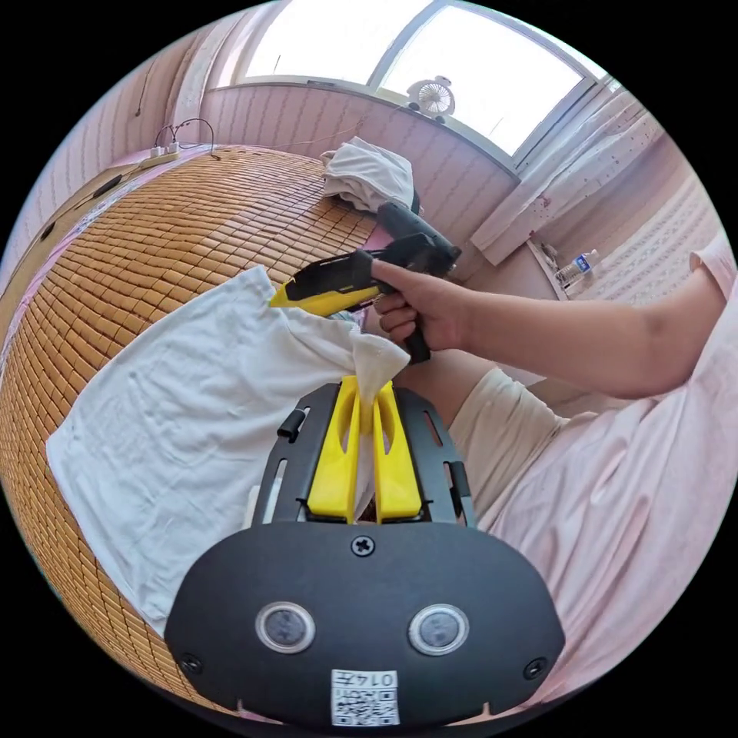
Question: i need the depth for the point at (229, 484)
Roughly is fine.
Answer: 17 centimetres

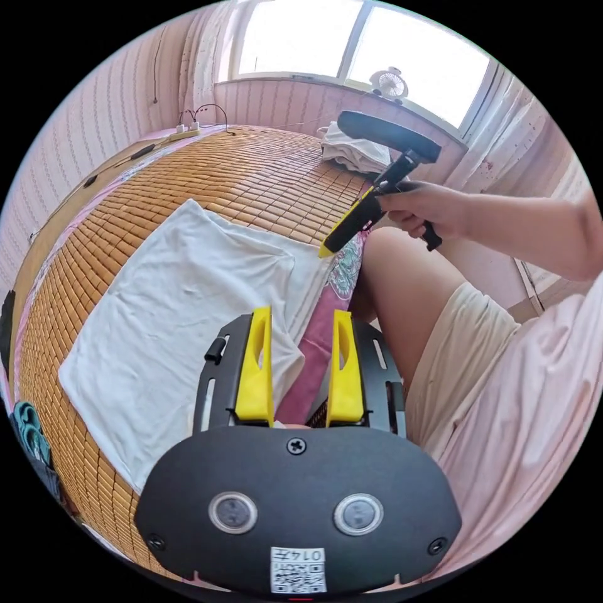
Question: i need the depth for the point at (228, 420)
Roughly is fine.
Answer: 6 centimetres

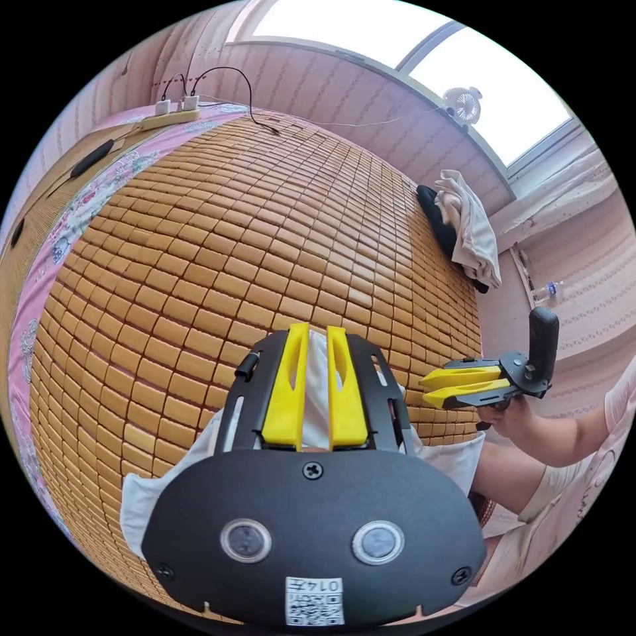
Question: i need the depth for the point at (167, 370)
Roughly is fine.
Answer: 14 centimetres

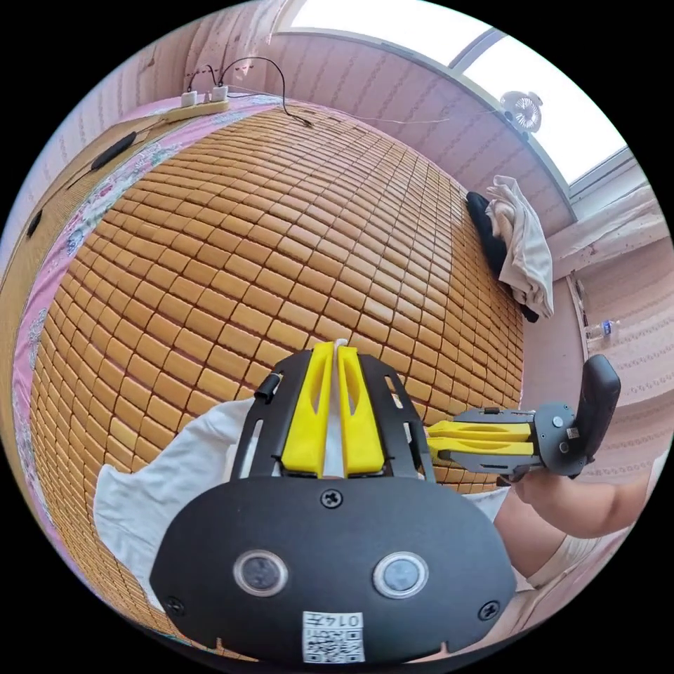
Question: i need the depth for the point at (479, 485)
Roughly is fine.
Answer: 22 centimetres

